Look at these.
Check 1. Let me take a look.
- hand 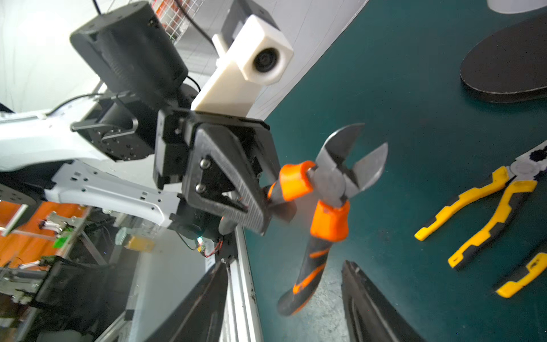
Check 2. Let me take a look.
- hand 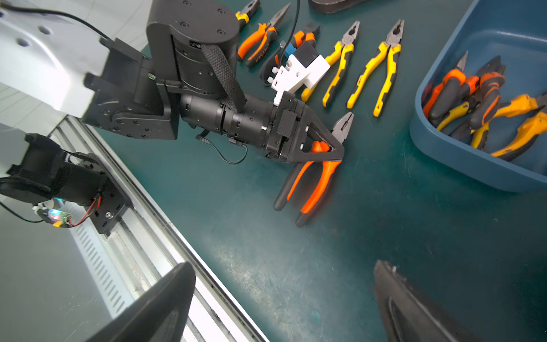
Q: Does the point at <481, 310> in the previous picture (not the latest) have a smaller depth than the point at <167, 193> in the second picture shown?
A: yes
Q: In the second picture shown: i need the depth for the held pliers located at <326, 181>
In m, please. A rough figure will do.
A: 0.26
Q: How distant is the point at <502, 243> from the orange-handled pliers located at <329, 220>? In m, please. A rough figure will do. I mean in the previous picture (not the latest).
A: 0.24
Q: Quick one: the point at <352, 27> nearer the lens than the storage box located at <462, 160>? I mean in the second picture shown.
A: no
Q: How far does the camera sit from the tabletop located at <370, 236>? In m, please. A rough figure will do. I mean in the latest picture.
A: 0.24
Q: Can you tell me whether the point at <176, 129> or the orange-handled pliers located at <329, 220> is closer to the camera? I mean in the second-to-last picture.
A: orange-handled pliers located at <329, 220>
